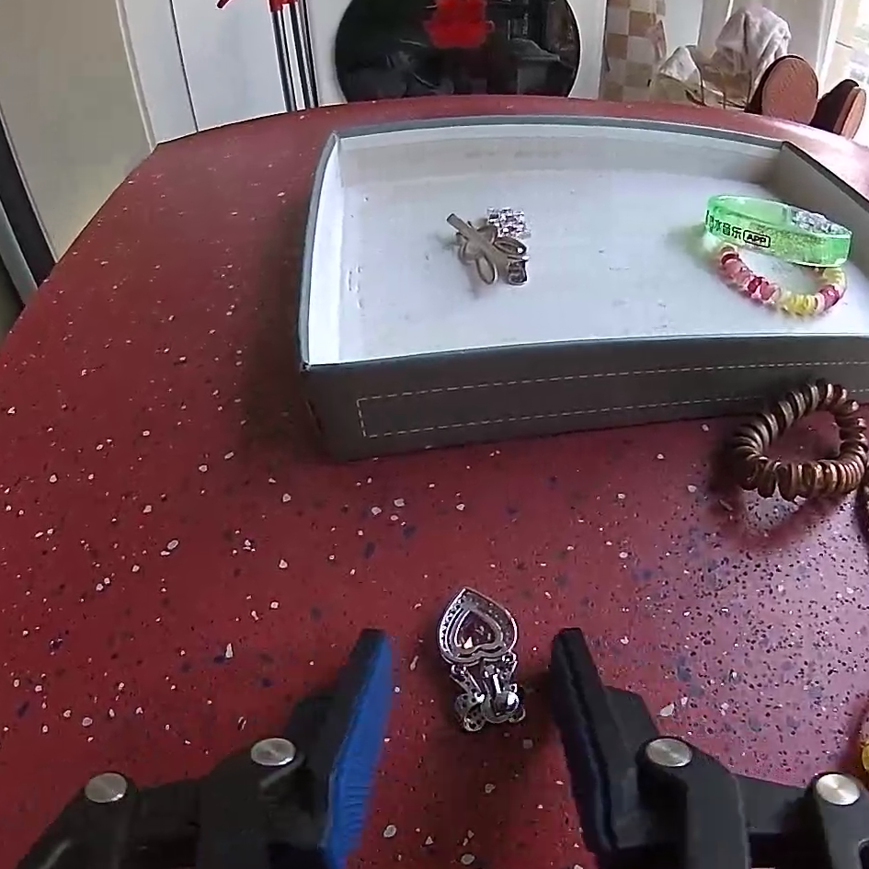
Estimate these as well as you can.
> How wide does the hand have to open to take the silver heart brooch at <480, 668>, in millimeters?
My estimate is 16 millimeters.
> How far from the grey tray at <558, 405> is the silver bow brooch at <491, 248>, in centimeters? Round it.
About 9 centimeters, straight-line.
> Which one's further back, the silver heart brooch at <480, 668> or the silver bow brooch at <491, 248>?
the silver bow brooch
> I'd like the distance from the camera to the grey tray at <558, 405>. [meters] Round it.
It's 0.16 meters away.
